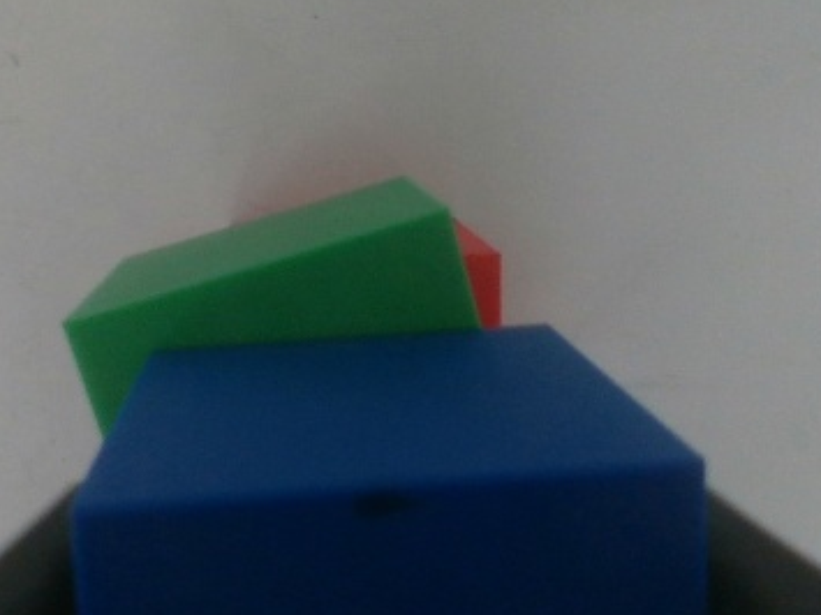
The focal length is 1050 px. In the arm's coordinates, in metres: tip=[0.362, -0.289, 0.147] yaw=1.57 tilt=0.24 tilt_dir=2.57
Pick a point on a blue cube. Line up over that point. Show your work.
Blue cube: at (387, 525)
Spot straight below the gripper: (384, 553)
Gap right in the picture ≈ -0.004 m
Gap up in the picture ≈ 0.014 m
Picture right, in the arm's axes = (cos(yaw), sin(yaw)) = (cos(1.57), sin(1.57)) = (0.001, 1.000)
Picture up, in the arm's axes = (-sin(yaw), cos(yaw)) = (-1.000, 0.001)
Move = gap right × picture right + gap up × picture up = -0.004 × (0.001, 1.000) + 0.014 × (-1.000, 0.001) = (-0.014, -0.004) m
Target = tip + move = (0.362, -0.289) + (-0.014, -0.004) = (0.348, -0.293) m
Distance to move = √((-0.014)² + (-0.004)²) = 0.015 m
Lined up before moving (within 0.02 m)? 0.015 < 0.02, so yes
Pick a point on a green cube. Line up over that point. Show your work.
Green cube: at (271, 294)
Spot straight below the gripper: (384, 553)
Gap right in the picture ≈ -0.011 m
Gap up in the picture ≈ 0.027 m
Picture right, in the arm's axes = (cos(yaw), sin(yaw)) = (cos(1.57), sin(1.57)) = (0.001, 1.000)
Picture up, in the arm's axes = (-sin(yaw), cos(yaw)) = (-1.000, 0.001)
Move = gap right × picture right + gap up × picture up = -0.011 × (0.001, 1.000) + 0.027 × (-1.000, 0.001) = (-0.027, -0.011) m
Target = tip + move = (0.362, -0.289) + (-0.027, -0.011) = (0.335, -0.300) m
Distance to move = √((-0.027)² + (-0.011)²) = 0.029 m
Lined up before moving (within 0.02 m)? 0.029 ≥ 0.02, so no
